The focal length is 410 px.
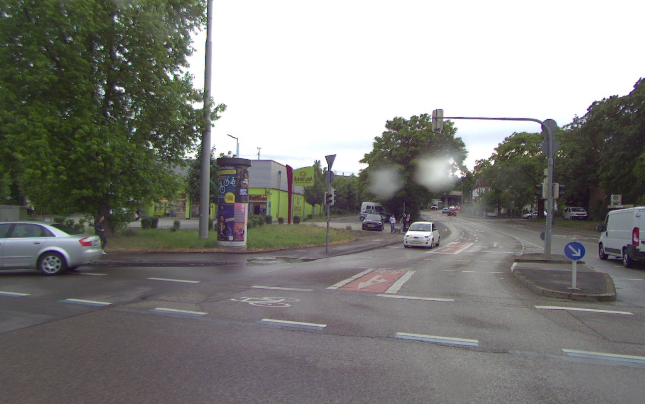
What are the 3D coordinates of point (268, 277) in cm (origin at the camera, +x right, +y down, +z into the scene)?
(-136, 181, 1009)

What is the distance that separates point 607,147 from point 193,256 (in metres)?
39.6

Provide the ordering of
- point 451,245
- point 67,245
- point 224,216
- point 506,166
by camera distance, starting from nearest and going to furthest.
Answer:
1. point 67,245
2. point 224,216
3. point 451,245
4. point 506,166

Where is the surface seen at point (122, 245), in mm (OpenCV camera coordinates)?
(-8157, 1726, 16360)

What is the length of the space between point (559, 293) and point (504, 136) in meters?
62.7

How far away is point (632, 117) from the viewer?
123 ft

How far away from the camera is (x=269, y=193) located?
172ft

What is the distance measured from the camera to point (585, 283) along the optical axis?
922 centimetres

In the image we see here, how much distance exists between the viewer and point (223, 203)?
18.4 m

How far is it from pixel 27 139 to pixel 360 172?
140 ft

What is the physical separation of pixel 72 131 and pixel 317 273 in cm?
1324

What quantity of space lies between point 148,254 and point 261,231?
9.36 m

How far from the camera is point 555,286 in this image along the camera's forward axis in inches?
353

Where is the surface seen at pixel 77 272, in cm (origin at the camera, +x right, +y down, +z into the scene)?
(-653, 180, 1061)

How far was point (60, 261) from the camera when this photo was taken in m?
10.7

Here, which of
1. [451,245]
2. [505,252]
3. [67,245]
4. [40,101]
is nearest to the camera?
[67,245]

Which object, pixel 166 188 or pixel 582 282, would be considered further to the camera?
pixel 166 188

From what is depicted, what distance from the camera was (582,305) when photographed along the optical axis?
743 cm

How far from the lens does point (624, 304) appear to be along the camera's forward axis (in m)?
7.79

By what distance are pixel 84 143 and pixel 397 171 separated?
39233mm

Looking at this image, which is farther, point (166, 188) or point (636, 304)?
point (166, 188)

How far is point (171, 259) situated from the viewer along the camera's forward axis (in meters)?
14.6
